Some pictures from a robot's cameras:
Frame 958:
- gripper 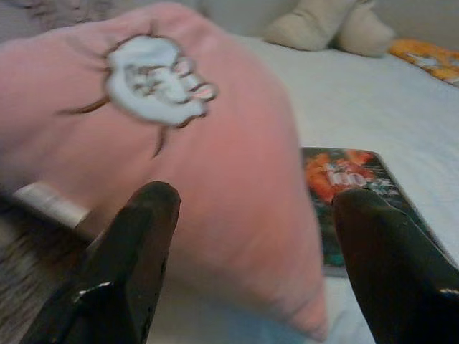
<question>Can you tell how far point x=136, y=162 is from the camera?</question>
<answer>6.1 in</answer>
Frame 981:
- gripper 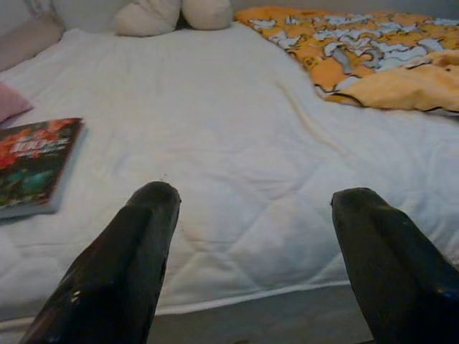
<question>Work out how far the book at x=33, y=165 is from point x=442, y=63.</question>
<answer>29.7 in</answer>
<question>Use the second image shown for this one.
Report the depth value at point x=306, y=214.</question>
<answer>14.7 in</answer>
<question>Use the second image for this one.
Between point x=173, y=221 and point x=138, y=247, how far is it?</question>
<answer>1.4 in</answer>
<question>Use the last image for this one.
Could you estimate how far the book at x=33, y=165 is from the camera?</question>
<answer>15.6 in</answer>
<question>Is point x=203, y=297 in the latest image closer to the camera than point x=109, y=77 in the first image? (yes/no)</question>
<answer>no</answer>
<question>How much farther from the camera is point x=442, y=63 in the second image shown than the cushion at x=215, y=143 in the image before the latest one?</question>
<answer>16.3 in</answer>
